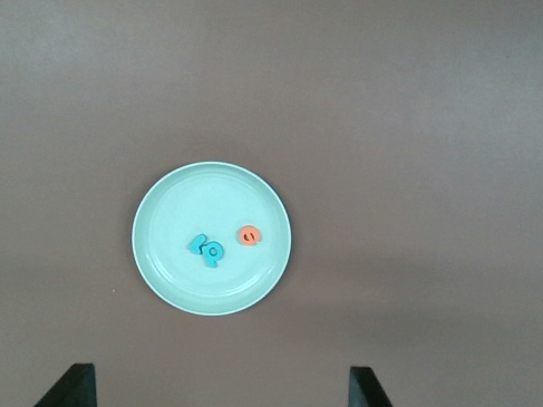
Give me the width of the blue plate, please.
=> Best guess: 19.7 centimeters.
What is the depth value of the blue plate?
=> Roughly 54.9 centimeters from the viewpoint.
